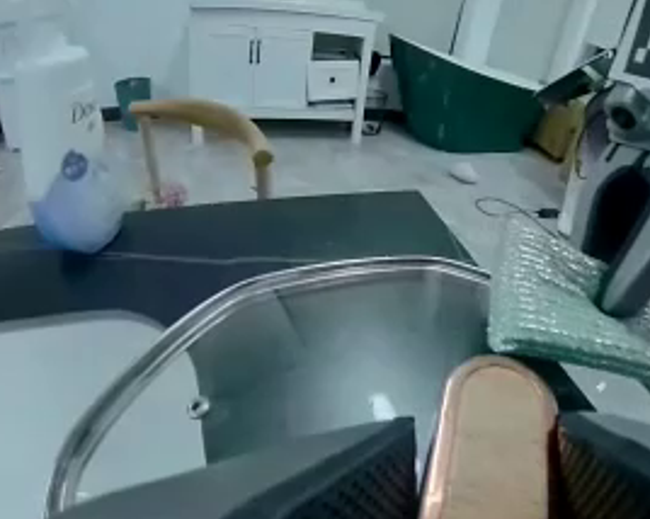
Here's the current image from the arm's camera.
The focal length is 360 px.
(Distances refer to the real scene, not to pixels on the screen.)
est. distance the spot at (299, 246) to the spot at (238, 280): 4.9 cm.
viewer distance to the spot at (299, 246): 26.6 cm.
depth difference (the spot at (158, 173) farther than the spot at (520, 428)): 76.4 cm.
